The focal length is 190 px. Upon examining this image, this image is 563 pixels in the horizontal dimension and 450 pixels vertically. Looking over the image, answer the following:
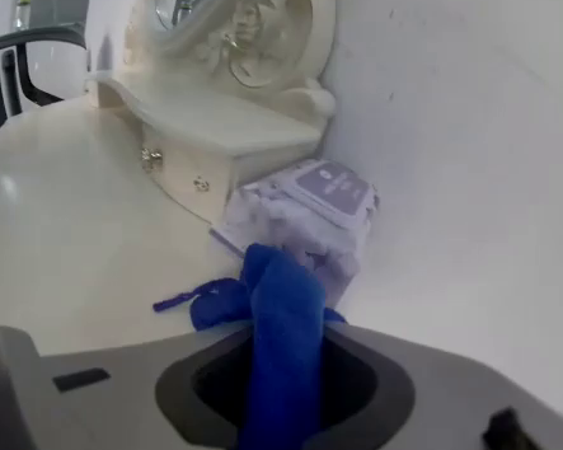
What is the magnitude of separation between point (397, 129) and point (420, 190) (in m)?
0.065

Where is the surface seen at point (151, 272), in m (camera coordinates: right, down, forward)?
(-0.103, 0.038, 0.134)

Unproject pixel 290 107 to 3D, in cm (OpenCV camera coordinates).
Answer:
(0.9, -13.0, 19.3)

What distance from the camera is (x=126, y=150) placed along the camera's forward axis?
0.789 feet

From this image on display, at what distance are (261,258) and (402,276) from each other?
0.572ft

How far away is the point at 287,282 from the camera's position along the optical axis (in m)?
0.095

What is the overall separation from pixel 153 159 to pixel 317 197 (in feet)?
0.541

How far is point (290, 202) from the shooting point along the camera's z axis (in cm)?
12.6

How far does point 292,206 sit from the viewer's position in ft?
0.406

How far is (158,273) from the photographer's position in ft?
0.442

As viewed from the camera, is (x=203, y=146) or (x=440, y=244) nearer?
(x=203, y=146)

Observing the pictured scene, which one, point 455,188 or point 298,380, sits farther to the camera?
point 455,188

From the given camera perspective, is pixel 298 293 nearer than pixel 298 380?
No

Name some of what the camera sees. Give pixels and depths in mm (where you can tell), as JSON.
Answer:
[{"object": "cloth", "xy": [282, 332], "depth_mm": 78}, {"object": "tabletop", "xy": [69, 242]}]

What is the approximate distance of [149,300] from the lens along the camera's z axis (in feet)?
0.390

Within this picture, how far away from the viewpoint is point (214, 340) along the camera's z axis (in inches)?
2.98

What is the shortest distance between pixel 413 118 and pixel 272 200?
0.159 m

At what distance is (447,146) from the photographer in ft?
0.438
